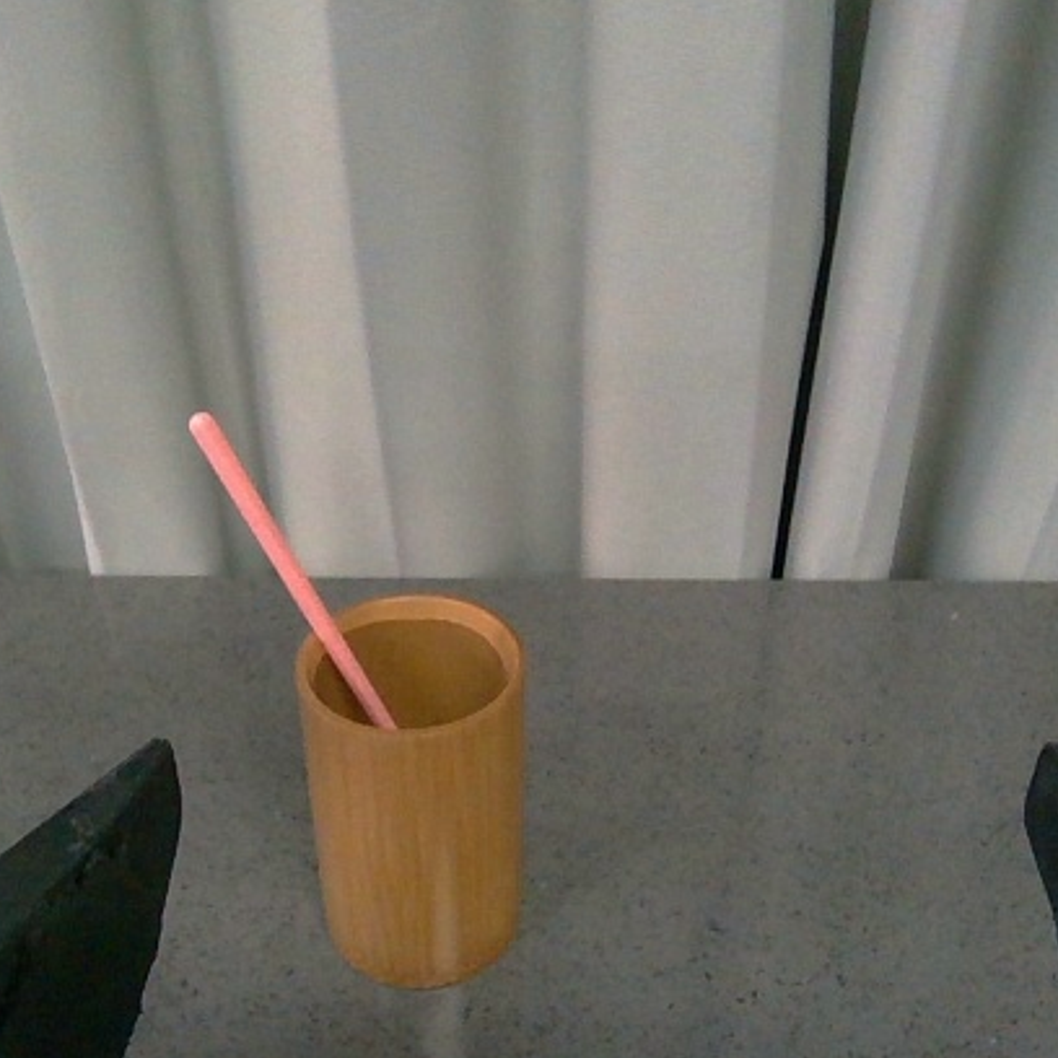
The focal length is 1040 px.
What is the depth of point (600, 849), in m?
0.451
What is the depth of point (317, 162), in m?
0.516
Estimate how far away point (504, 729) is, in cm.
34.2
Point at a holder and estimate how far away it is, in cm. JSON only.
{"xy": [416, 812], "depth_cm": 34.0}
